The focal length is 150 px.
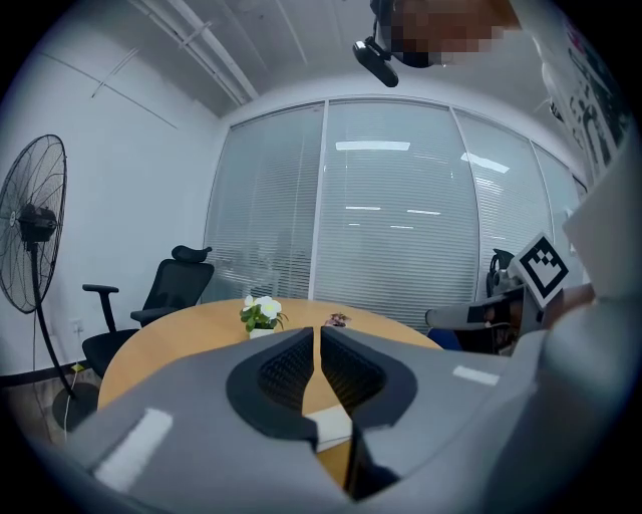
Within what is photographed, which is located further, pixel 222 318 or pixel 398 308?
pixel 398 308

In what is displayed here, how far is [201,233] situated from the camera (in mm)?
1239

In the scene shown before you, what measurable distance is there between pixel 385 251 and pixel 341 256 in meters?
0.276

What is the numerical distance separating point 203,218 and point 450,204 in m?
2.041

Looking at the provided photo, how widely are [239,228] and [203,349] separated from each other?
40.24 inches

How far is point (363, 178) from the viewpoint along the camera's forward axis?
0.921 meters

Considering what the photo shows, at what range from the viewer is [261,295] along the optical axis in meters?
1.081

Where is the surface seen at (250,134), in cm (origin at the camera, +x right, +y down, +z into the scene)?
(-64.5, -120.4, 119.4)

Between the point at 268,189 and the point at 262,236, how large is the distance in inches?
14.92

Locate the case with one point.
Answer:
(331, 427)

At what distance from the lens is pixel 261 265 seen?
1088mm

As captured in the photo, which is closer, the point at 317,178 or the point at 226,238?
the point at 317,178

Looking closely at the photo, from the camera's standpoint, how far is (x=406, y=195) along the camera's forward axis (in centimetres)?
84.8

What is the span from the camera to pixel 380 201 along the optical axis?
2.921 feet

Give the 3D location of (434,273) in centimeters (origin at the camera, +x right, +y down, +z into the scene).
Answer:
(74.3, 11.7, 78.9)

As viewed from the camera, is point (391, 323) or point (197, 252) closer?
point (391, 323)

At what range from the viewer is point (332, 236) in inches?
37.77

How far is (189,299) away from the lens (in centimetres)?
79.1
